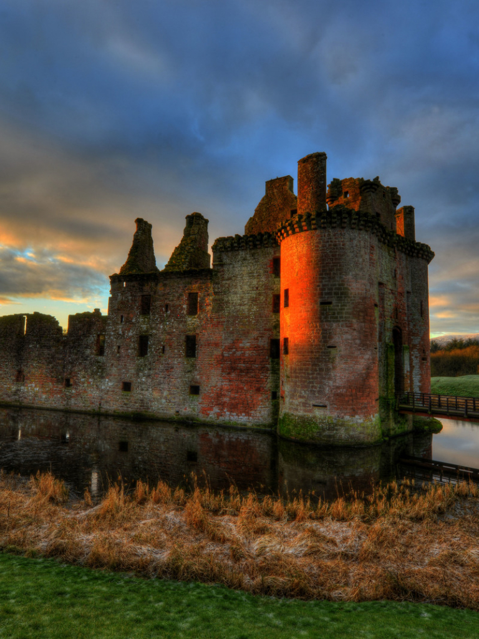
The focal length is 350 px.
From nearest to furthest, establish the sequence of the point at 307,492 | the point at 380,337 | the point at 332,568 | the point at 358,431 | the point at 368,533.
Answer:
the point at 332,568
the point at 368,533
the point at 307,492
the point at 358,431
the point at 380,337

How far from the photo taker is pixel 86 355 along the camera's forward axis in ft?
79.4

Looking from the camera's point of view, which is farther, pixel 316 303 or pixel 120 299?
pixel 120 299

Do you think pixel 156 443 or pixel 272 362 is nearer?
pixel 156 443

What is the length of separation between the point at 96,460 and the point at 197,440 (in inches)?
186

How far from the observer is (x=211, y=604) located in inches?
184

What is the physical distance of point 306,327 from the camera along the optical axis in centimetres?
1616

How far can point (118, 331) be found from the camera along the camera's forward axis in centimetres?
2353

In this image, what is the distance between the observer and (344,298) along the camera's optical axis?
51.5 ft

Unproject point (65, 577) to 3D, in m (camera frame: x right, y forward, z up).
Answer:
(-2.61, 5.21, -3.87)

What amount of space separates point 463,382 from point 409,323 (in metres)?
25.6

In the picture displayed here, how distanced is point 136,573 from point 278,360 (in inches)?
557

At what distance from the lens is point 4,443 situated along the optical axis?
1522 centimetres

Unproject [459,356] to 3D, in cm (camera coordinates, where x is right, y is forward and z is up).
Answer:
(4304, 6775, -724)

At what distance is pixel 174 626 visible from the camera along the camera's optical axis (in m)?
4.02

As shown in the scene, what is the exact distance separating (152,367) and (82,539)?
1589 centimetres

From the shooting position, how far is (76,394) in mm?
24312

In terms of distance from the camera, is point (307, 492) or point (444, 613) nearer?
point (444, 613)

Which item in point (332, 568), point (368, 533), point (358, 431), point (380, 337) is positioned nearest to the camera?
point (332, 568)

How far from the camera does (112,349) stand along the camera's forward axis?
23.5m

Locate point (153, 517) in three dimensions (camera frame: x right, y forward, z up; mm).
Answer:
(-1954, 7906, -4512)

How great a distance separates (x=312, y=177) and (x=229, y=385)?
1191 centimetres

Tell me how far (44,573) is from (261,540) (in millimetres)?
3749
